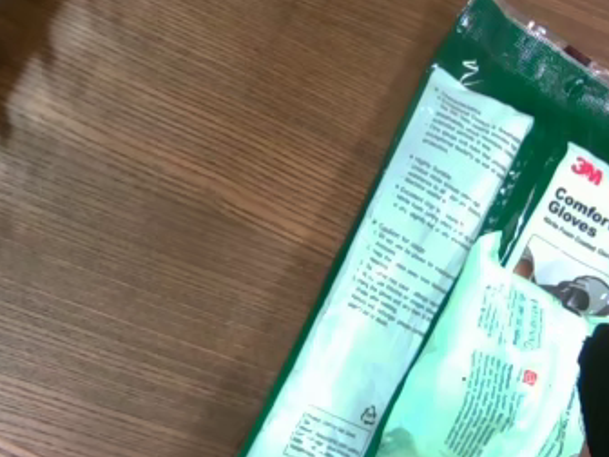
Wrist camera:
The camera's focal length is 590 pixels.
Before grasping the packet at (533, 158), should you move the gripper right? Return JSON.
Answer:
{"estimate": true}
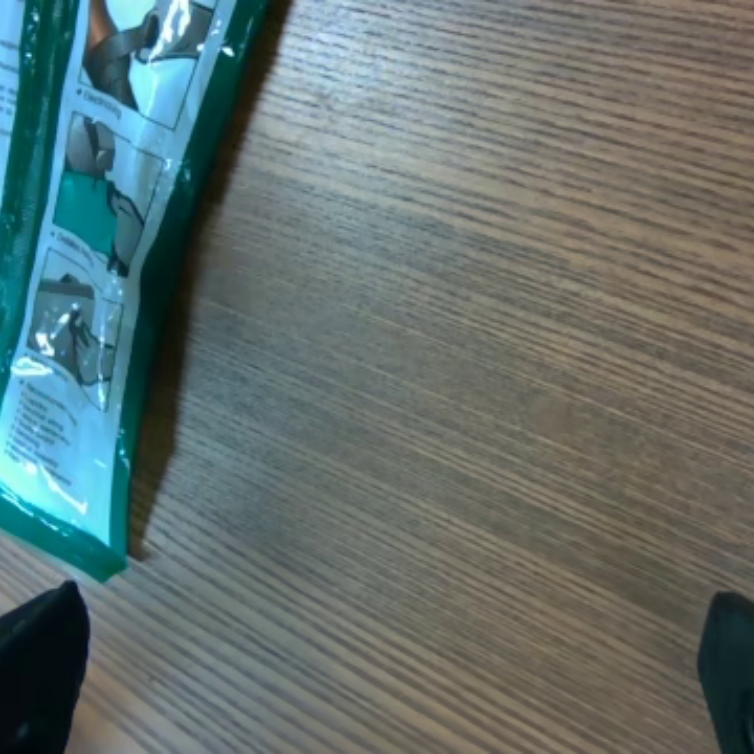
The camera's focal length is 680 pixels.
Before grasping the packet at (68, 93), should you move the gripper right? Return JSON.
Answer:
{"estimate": false}
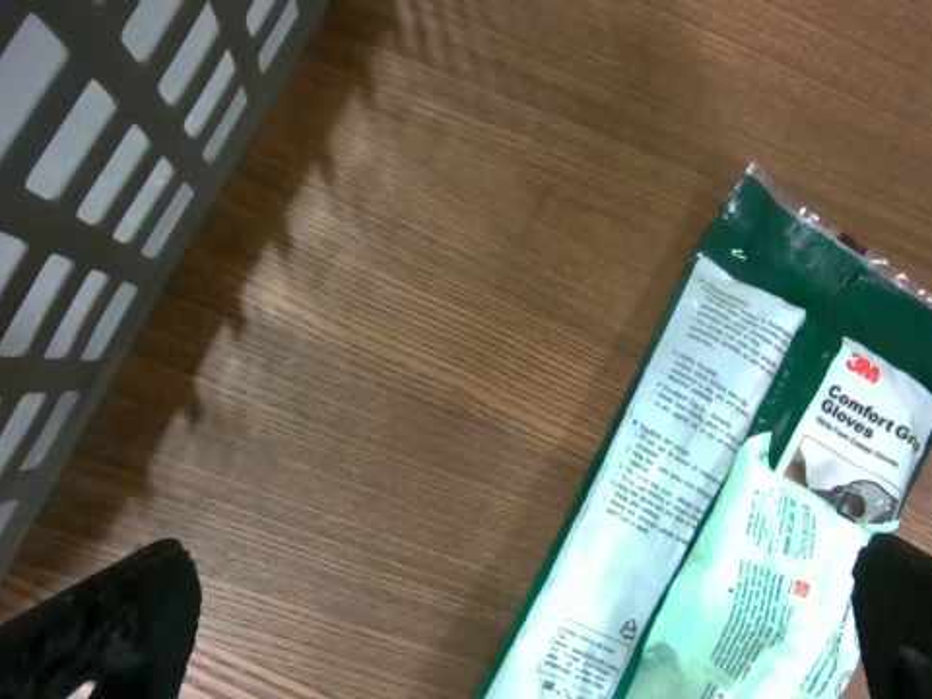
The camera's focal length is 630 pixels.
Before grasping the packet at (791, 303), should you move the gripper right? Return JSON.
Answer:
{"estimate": true}
